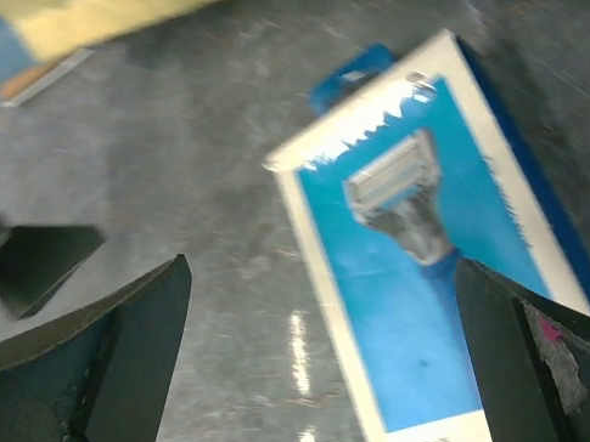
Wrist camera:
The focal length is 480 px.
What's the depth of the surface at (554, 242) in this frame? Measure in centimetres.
16.8cm

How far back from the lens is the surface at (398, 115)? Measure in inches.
8.2in

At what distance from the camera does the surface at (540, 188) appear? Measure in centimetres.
18.6cm

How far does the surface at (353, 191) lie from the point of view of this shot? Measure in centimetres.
22.5cm

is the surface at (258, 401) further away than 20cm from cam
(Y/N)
Y

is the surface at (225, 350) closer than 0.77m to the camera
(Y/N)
Y

